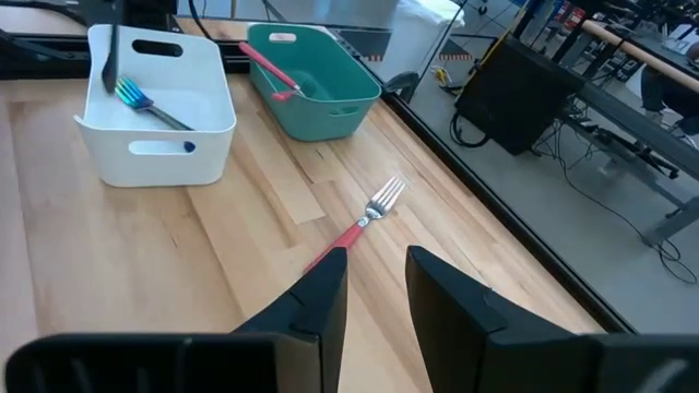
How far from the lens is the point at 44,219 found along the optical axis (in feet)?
1.042

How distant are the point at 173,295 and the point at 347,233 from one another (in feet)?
0.622

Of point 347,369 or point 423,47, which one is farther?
point 423,47

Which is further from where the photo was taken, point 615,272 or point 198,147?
point 615,272

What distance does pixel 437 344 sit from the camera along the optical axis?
0.258ft

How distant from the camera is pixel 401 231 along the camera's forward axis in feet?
1.465

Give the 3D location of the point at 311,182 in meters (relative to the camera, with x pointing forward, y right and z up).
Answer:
(0.457, -0.045, 0.020)

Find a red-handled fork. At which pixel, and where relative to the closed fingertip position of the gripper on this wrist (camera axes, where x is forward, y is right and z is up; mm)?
(355, 227), offset (308, 0, -16)

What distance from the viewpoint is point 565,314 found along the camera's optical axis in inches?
17.12

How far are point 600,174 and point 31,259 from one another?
3.339 metres

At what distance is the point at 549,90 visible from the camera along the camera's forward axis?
7.229ft

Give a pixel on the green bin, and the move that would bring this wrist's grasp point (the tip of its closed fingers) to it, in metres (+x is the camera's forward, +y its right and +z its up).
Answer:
(311, 81), offset (0.510, -0.072, 0.223)

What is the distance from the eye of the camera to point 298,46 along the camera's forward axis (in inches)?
23.50

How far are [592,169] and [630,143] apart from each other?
0.366 m

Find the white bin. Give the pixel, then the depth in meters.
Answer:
[158,104], 0.459 meters

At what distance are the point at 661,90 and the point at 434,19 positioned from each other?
1.773m

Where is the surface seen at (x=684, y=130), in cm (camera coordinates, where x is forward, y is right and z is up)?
(238.5, 229.5, 46.0)

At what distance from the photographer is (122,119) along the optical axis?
42.1cm

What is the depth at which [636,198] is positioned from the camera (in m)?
2.642
